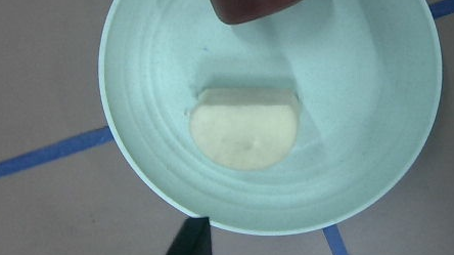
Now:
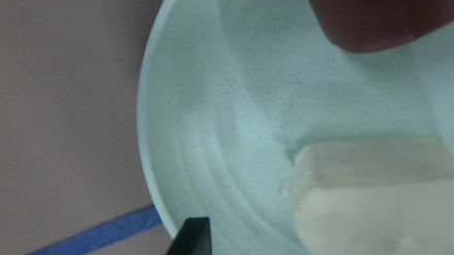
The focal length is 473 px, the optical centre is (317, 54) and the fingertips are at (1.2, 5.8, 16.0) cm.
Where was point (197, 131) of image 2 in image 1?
[137, 75]
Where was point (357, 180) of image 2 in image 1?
[229, 103]
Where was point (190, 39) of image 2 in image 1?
[137, 14]
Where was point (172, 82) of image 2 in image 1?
[123, 39]
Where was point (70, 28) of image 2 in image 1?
[63, 3]
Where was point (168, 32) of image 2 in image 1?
[122, 6]
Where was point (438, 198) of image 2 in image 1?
[275, 116]
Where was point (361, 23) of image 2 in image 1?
[231, 4]
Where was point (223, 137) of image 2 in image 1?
[154, 81]
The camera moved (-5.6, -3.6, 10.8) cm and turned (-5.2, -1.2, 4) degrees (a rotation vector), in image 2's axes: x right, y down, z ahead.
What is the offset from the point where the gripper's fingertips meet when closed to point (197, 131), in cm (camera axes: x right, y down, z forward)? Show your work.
Same point in image 1: (137, 75)
Lens distortion: small
Corrected for the turn = (137, 75) rotated by (5.2, 1.2, -4) degrees = (149, 44)
Parallax in y = 44 − 131 = -87 px
Pixels from centre = 44 − 54 = -10 px
Depth = (focal length × move down − pixels from centre × move ahead) / parallax = (473 × (-3.6) − (-10) × 10.8) / (-87) = (-1702.8 − (-108)) / (-87) = -1594.8 / (-87) = 18.3 cm
Right of the camera = (x − centre x) × depth / focal length = (197 − 317) × 18.3 / 473 = -4.6 cm
Down from the camera = (y − centre y) × depth / focal length = (131 − 54) × 18.3 / 473 = 3.0 cm
From the fingertips = (right, down, depth) − fingertips = (-4.6, 3.0, 18.3) − (1.2, 5.8, 16.0) = (-5.8, -2.8, 2.3) cm
Would the fingertips close on that exact spot? no
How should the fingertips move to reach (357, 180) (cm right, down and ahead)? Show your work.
Same point in image 1: (229, 103)
Lens distortion: small
Corrected for the turn = (229, 103) rotated by (5.2, 1.2, -4) degrees = (242, 65)
Parallax in x = 242 − 357 = -115 px
Pixels from centre = 242 − 317 = -75 px
Depth = (focal length × move right − pixels from centre × move ahead) / parallax = (473 × (-5.6) − (-75) × 10.8) / (-115) = (-2648.8 − (-810)) / (-115) = -1838.8 / (-115) = 16.0 cm
Right of the camera = (x − centre x) × depth / focal length = (357 − 317) × 16.0 / 473 = 1.4 cm
Down from the camera = (y − centre y) × depth / focal length = (180 − 54) × 16.0 / 473 = 4.3 cm
From the fingertips = (right, down, depth) − fingertips = (1.4, 4.3, 16.0) − (1.2, 5.8, 16.0) = (0.2, -1.5, 0.0) cm
Would the fingertips close on that exact spot? maybe
